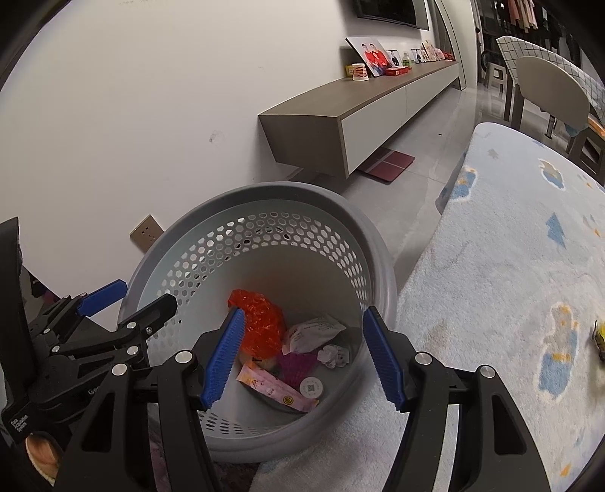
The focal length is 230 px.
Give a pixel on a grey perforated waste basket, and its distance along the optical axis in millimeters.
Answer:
(287, 189), 236 millimeters

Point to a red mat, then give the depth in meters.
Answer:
(389, 164), 0.954 meters

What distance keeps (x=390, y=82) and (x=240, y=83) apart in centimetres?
60.1

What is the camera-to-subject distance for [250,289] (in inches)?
13.54

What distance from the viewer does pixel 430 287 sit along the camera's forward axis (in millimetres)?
153

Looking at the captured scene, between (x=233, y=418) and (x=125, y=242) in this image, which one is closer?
(x=233, y=418)

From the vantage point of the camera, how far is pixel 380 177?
2.987 feet

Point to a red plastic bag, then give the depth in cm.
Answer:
(261, 321), 31.0 cm

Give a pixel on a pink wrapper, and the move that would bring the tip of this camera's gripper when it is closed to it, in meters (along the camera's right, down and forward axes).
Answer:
[276, 390], offset (-0.043, 0.163, 0.182)

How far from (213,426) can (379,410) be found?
0.437 ft

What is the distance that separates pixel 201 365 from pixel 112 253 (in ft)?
2.161

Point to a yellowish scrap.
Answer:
(599, 340)

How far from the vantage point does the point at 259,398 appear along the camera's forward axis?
0.325 m

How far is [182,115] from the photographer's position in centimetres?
49.2

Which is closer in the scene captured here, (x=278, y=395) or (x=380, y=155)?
(x=278, y=395)

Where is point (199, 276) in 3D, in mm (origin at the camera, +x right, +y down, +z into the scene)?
(-141, 24, 291)

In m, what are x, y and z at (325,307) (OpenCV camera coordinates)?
(0.032, 0.072, 0.340)

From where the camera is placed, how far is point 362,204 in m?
0.852

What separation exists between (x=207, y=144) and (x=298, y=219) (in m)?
0.533

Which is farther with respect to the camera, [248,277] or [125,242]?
[125,242]

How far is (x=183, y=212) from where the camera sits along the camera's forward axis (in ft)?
2.081

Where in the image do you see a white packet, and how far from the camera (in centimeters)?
(314, 333), 35.5 centimeters

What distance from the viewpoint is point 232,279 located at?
1.065 ft
